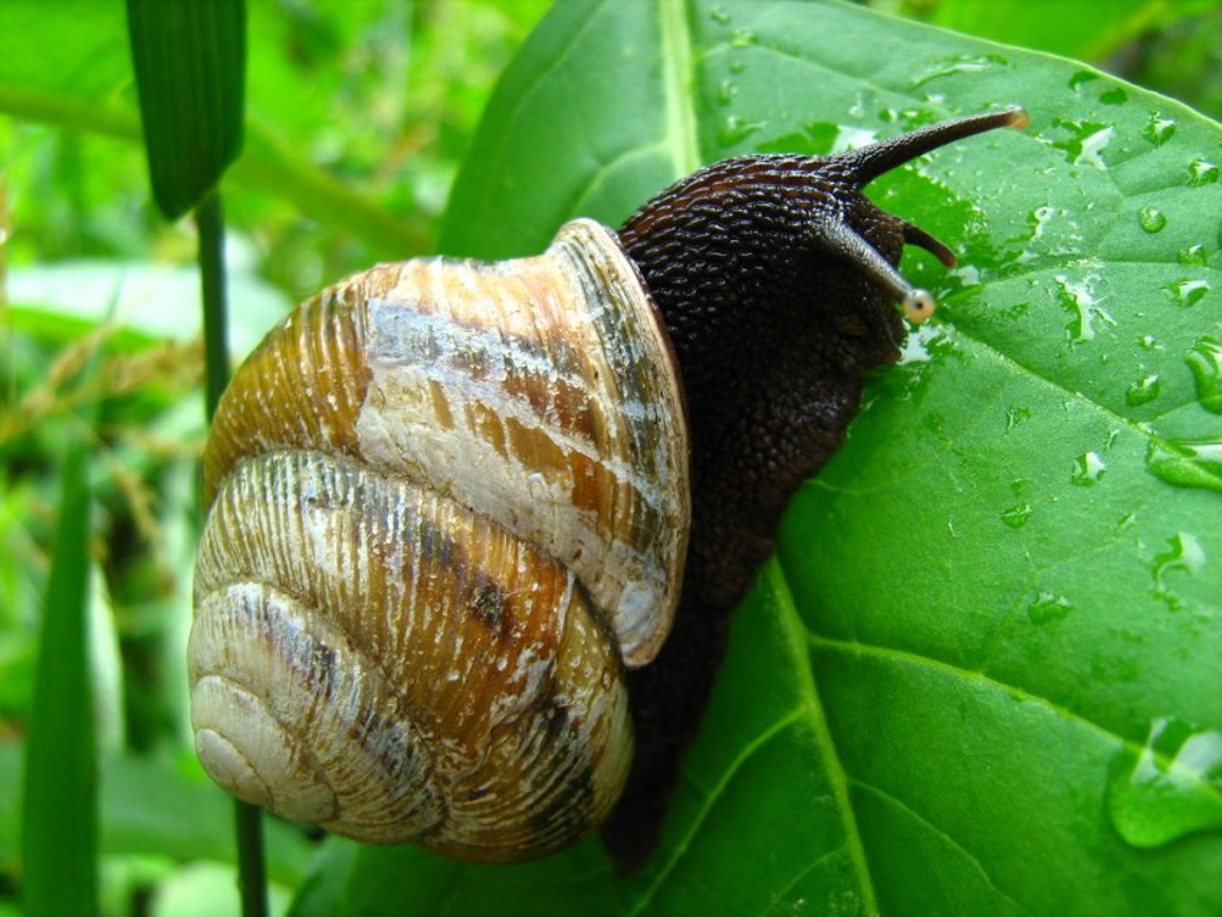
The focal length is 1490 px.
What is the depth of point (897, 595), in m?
0.053
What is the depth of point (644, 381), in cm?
5.7
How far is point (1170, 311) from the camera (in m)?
0.051
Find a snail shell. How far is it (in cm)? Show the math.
Location: (443, 552)
Edges: (357, 837), (568, 224)
Apparent size = √((568 − 357)² + (837 − 224)²) = 648 px
True size ≈ 2.4 cm
Depth = focal length × true size ÷ apparent size = 1490 × 2.4 ÷ 648 = 5.5 cm
